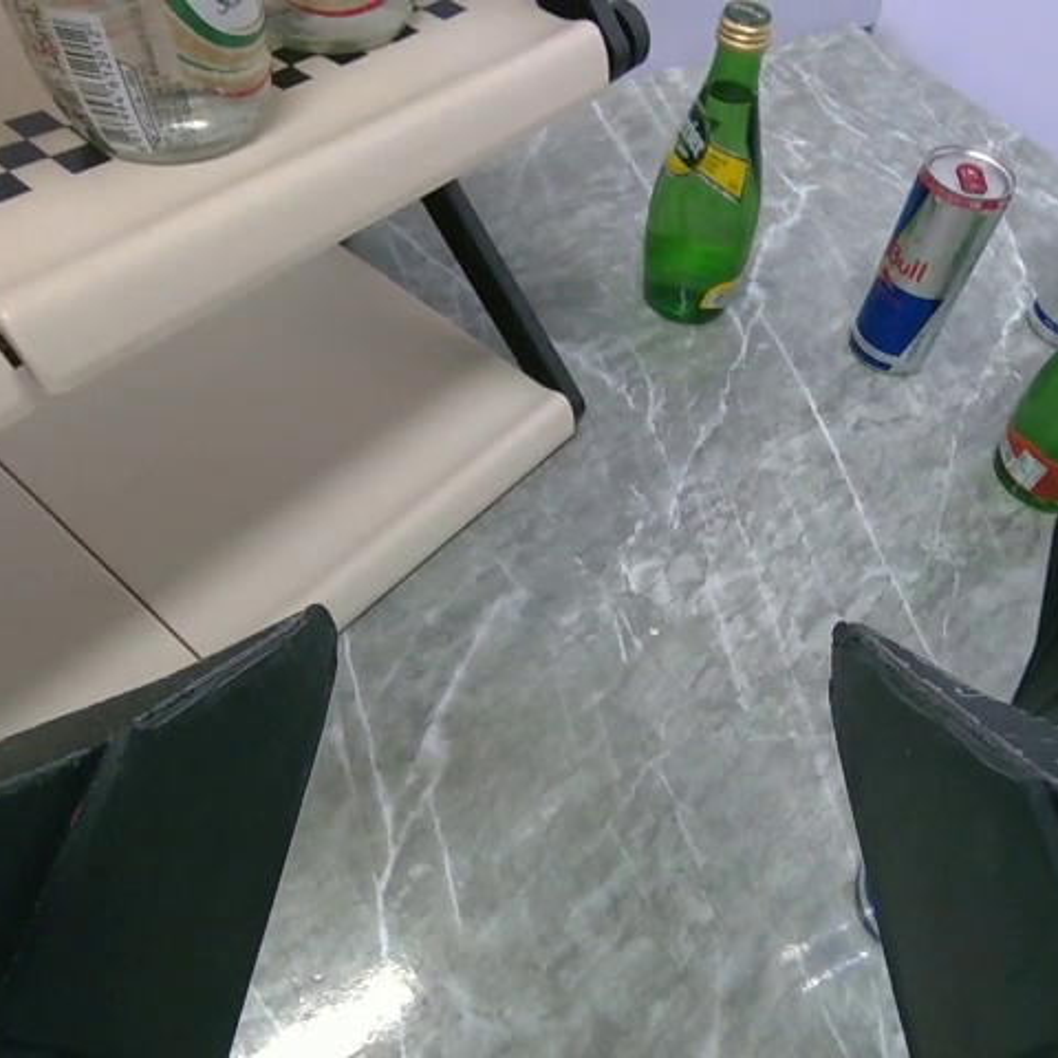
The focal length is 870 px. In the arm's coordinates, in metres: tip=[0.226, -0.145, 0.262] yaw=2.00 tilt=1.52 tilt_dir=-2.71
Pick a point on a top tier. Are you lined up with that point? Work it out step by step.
Top tier: at (80, 254)
Where the gripper would land if lowered vertically: (532, 943)
Offset right in the image: about -0.134 m
Offset up in the image: about 0.114 m
Image right, in the arm's axes = (cos(yaw), sin(yaw)) = (cos(2.00), sin(2.00)) = (-0.416, 0.909)
Image up, in the arm's axes = (-sin(yaw), cos(yaw)) = (-0.909, -0.416)
Move = offset right * image right + offset up * image up = -0.134 * (-0.416, 0.909) + 0.114 * (-0.909, -0.416) = (-0.048, -0.169) m
Target = tip + move = (0.226, -0.145) + (-0.048, -0.169) = (0.178, -0.314) m
Distance to move = sqrt((-0.048)^2 + (-0.169)^2) = 0.176 m
Lined up (within 0.02 m)? 0.176 >= 0.02, so no
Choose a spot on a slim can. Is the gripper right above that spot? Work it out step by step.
Slim can: at (962, 188)
Where the gripper would land if lowered vertically: (532, 943)
Offset right in the image: about 0.202 m
Offset up in the image: about 0.357 m
Image right, in the arm's axes = (cos(yaw), sin(yaw)) = (cos(2.00), sin(2.00)) = (-0.416, 0.909)
Image up, in the arm's axes = (-sin(yaw), cos(yaw)) = (-0.909, -0.416)
Move = offset right * image right + offset up * image up = 0.202 * (-0.416, 0.909) + 0.357 * (-0.909, -0.416) = (-0.409, 0.035) m
Target = tip + move = (0.226, -0.145) + (-0.409, 0.035) = (-0.183, -0.110) m
Distance to move = sqrt((-0.409)^2 + 0.035^2) = 0.410 m
Lined up (within 0.02 m)? 0.410 >= 0.02, so no
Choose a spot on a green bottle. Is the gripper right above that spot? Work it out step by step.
Green bottle: at (702, 210)
Where the gripper would land if lowered vertically: (532, 943)
Offset right in the image: about 0.068 m
Offset up in the image: about 0.378 m
Image right, in the arm's axes = (cos(yaw), sin(yaw)) = (cos(2.00), sin(2.00)) = (-0.416, 0.909)
Image up, in the arm's axes = (-sin(yaw), cos(yaw)) = (-0.909, -0.416)
Move = offset right * image right + offset up * image up = 0.068 * (-0.416, 0.909) + 0.378 * (-0.909, -0.416) = (-0.372, -0.095) m
Target = tip + move = (0.226, -0.145) + (-0.372, -0.095) = (-0.146, -0.240) m
Distance to move = sqrt((-0.372)^2 + (-0.095)^2) = 0.384 m
Lined up (within 0.02 m)? 0.384 >= 0.02, so no
